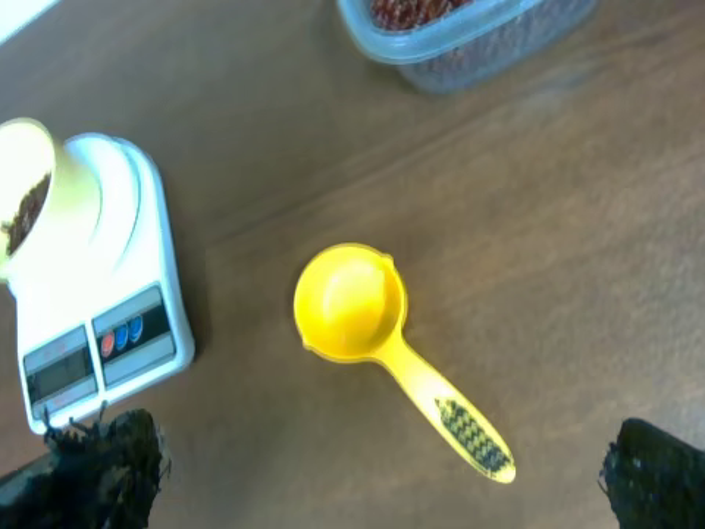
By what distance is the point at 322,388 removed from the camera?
298 millimetres

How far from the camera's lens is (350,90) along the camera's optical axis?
35.3 centimetres

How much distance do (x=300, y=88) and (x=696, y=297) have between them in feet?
0.990

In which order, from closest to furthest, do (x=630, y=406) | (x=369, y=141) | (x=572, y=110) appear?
(x=630, y=406), (x=572, y=110), (x=369, y=141)

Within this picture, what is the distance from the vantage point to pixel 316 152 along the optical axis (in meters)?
0.350

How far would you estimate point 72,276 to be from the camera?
0.368m

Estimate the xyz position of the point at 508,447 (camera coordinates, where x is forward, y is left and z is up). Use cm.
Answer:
(24.3, -8.2, -9.5)

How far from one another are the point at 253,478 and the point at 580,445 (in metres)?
0.195

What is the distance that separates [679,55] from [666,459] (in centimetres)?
27.3

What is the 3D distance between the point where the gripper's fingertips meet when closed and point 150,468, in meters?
0.047

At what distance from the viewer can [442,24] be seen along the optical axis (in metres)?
0.243

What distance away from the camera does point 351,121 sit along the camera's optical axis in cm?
34.4

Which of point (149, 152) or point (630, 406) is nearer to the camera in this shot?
point (630, 406)

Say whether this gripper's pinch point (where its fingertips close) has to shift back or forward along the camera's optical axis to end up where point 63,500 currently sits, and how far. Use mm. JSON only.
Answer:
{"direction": "back", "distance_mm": 22}

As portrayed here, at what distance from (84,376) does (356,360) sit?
0.224m

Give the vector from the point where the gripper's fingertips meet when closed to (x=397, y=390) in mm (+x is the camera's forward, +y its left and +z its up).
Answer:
(183, -19, -39)

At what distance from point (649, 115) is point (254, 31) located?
32.1 centimetres

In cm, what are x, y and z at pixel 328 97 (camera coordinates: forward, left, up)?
(36.0, 1.7, 12.5)

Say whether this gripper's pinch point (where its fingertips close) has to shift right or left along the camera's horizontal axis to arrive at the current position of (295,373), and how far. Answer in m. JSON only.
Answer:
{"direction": "left", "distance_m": 0.043}

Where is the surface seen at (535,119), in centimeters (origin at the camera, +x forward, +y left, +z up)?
(28.4, -11.2, 8.9)

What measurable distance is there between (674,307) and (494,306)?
3.55 inches

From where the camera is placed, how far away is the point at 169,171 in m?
0.413

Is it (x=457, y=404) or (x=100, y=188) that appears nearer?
(x=457, y=404)

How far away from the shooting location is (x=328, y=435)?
11.34 inches

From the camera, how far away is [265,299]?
335 millimetres

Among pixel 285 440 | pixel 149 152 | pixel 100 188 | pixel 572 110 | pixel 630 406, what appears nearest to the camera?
pixel 630 406
